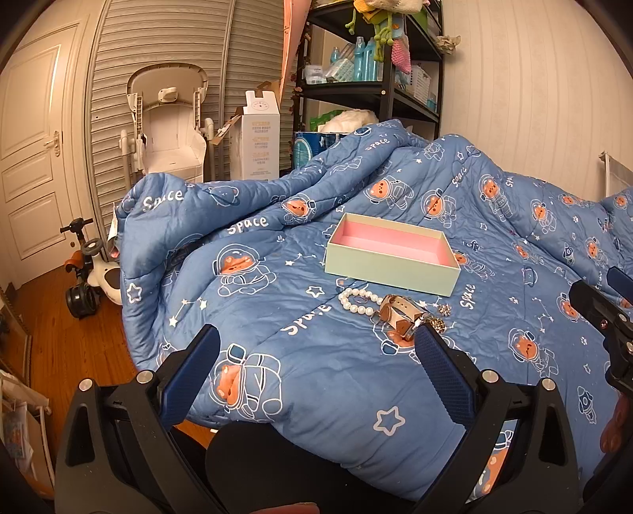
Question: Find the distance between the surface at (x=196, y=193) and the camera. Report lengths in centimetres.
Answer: 34.0 cm

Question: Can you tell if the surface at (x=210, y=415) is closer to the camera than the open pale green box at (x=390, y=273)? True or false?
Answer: true

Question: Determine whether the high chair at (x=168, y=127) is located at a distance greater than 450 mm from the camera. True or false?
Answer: true

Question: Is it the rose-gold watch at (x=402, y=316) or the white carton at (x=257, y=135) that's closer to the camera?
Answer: the rose-gold watch

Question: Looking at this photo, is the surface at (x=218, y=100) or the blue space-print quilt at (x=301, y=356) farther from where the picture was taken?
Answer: the surface at (x=218, y=100)

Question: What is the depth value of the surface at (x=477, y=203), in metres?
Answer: 0.536 m

